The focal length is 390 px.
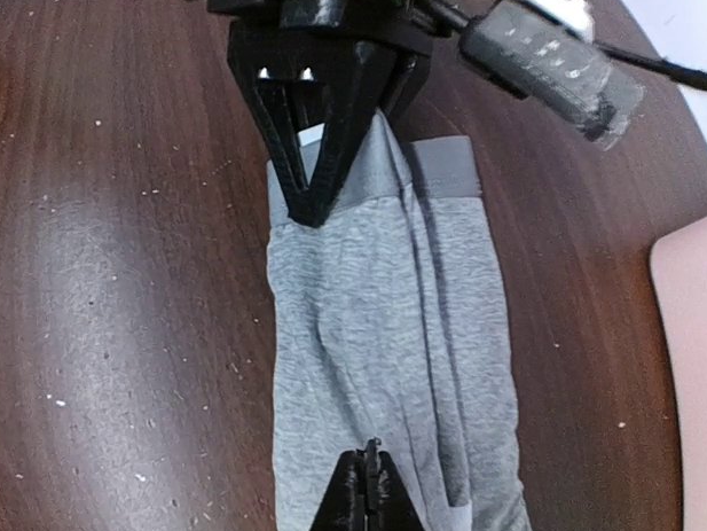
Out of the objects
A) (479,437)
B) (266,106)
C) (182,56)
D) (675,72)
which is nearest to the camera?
(675,72)

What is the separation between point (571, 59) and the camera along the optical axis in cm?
7.9

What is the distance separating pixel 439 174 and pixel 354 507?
0.495ft

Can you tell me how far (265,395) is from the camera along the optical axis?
0.158 metres

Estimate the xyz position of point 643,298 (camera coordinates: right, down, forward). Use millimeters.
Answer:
(196, 23, 212)

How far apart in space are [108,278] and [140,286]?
0.68 inches

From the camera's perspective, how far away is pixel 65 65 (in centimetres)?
17.0

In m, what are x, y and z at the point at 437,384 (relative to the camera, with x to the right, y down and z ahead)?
(0.034, 0.048, 0.151)

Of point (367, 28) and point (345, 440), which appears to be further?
point (345, 440)

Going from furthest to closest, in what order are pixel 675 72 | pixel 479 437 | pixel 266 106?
pixel 479 437 → pixel 266 106 → pixel 675 72

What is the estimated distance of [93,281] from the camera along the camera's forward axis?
0.152 meters

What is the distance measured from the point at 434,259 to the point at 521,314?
2.48 inches

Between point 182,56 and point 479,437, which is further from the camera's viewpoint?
point 182,56

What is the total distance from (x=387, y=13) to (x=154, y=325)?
15.2 centimetres

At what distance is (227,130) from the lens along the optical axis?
18.1 cm

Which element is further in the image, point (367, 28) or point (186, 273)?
point (186, 273)

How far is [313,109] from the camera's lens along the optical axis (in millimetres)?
143

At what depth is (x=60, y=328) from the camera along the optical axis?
0.144 m

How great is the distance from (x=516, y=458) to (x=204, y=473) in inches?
5.56

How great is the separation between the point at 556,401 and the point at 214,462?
17.5 cm

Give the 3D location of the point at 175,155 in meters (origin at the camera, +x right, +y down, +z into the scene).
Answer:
(-0.088, -0.054, 0.173)

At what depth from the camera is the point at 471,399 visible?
0.158 m

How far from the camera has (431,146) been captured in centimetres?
18.4
